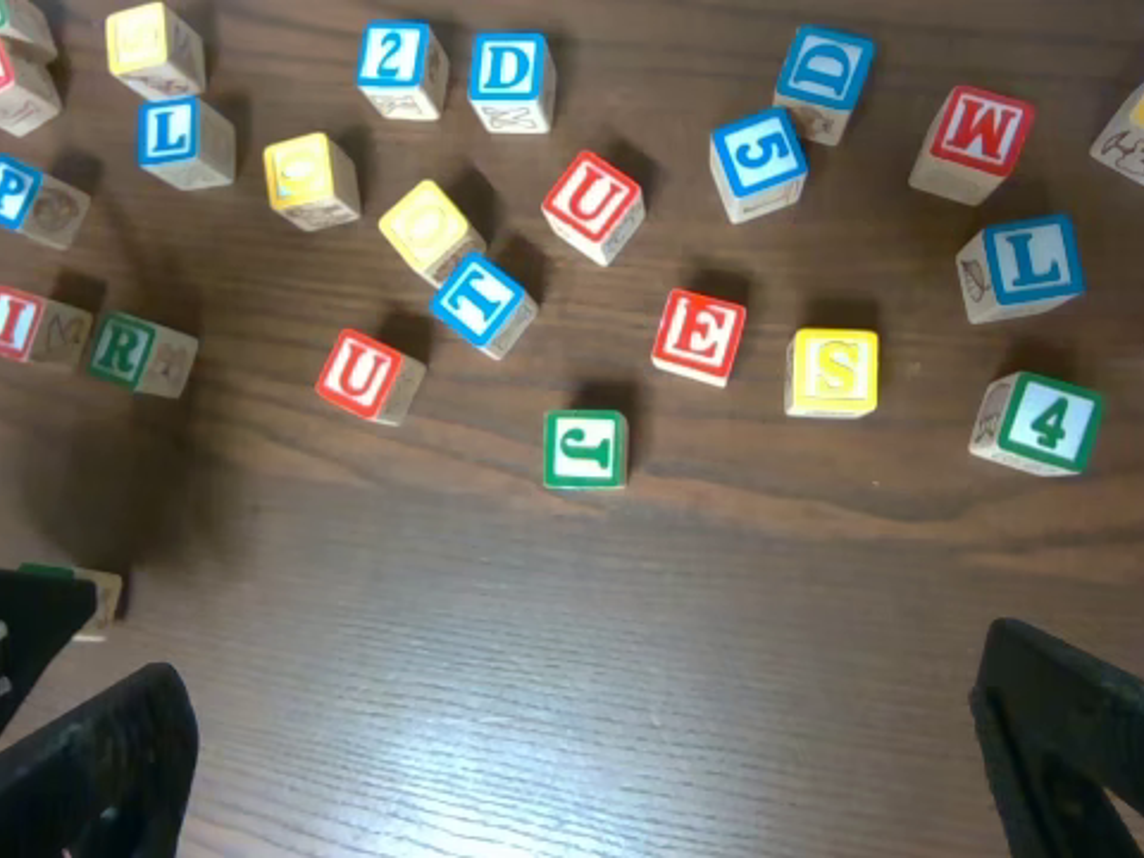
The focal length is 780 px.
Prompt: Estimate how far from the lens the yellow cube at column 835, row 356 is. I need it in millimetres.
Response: 288 millimetres

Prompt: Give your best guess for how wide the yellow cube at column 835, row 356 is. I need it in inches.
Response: 1.2 inches

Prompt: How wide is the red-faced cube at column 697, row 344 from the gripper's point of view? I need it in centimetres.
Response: 3.0 centimetres

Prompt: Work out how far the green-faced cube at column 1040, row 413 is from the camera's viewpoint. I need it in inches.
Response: 10.8 inches

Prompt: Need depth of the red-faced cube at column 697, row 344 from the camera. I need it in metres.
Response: 0.297 metres

